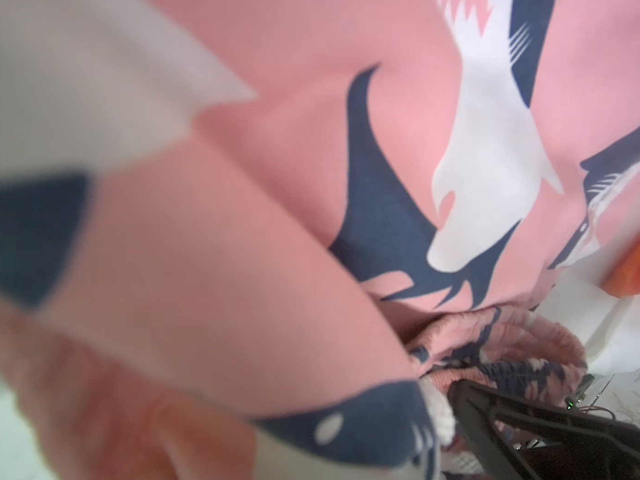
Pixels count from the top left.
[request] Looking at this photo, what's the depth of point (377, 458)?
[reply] 64 mm, roughly.
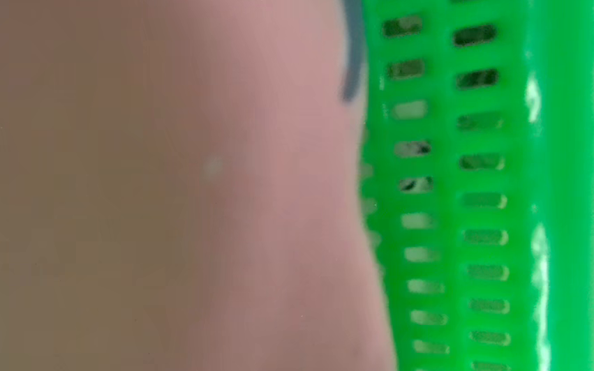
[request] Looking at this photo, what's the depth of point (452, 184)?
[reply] 103 mm, roughly.
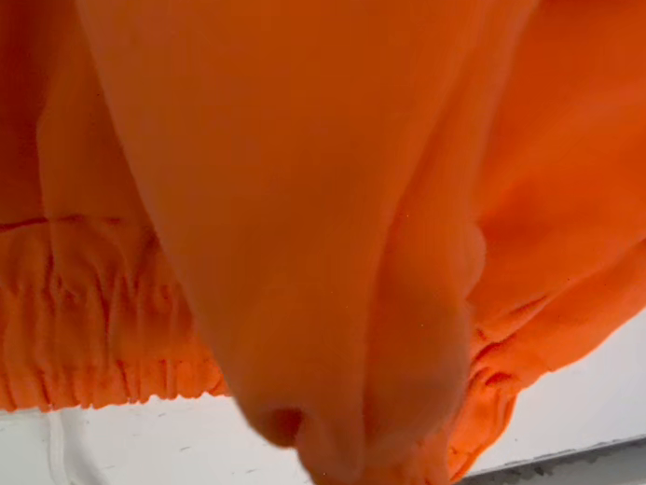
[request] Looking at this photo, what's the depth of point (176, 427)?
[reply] 189 mm, roughly.
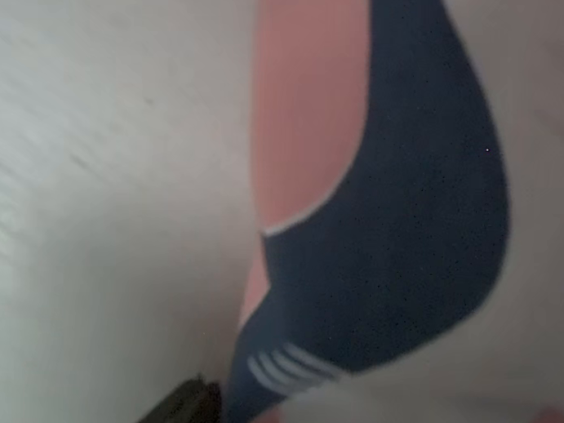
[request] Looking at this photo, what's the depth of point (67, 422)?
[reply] 118 mm, roughly.
